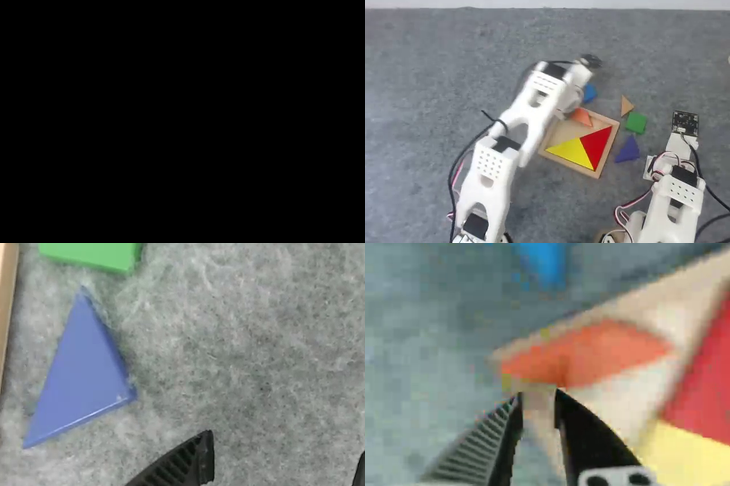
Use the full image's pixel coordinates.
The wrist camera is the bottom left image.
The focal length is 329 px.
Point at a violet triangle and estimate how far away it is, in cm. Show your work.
Pixel: (81, 379)
Edges: (50, 366), (134, 397)
Size in pixels = √((134 - 50)² + (397 - 366)²) = 90 px
True size ≈ 3.6 cm
Distance = focal length × true size / size in pixels = 329 × 3.6 / 90 = 13.2 cm
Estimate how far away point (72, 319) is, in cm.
13.6
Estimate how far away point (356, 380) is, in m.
0.148
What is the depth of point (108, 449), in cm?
14.4
